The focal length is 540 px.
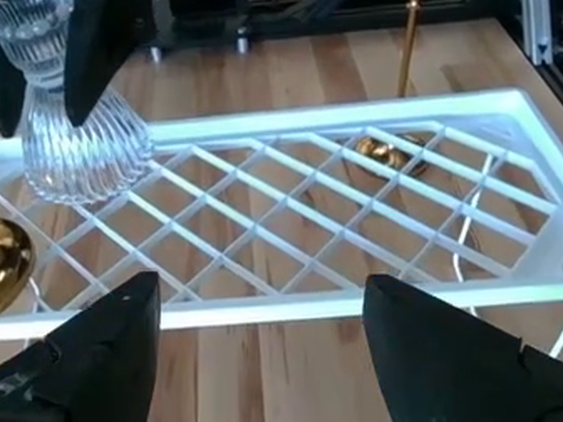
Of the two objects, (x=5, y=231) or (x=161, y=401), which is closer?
(x=5, y=231)

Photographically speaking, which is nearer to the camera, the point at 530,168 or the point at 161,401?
the point at 530,168

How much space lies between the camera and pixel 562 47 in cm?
74.8

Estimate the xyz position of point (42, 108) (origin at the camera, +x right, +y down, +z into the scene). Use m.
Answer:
(-0.112, -0.048, 0.242)

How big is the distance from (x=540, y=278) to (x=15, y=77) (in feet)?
0.83

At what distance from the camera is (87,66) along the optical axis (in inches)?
8.81

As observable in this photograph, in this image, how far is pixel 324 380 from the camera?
0.38 metres

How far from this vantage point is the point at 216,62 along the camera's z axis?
26.50 inches

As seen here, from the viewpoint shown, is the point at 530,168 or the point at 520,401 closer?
the point at 520,401

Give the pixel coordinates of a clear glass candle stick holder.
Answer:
(71, 133)

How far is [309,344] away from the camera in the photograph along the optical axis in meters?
0.40

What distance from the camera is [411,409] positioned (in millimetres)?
90

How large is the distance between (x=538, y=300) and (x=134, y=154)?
0.641 ft

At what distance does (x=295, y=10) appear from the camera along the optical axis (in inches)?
27.54

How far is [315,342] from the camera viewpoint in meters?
0.40

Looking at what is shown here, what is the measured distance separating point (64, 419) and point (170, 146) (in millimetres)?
282

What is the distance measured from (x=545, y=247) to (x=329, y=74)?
0.41 meters

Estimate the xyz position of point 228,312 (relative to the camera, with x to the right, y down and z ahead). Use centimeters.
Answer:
(-2.4, 4.6, 24.4)
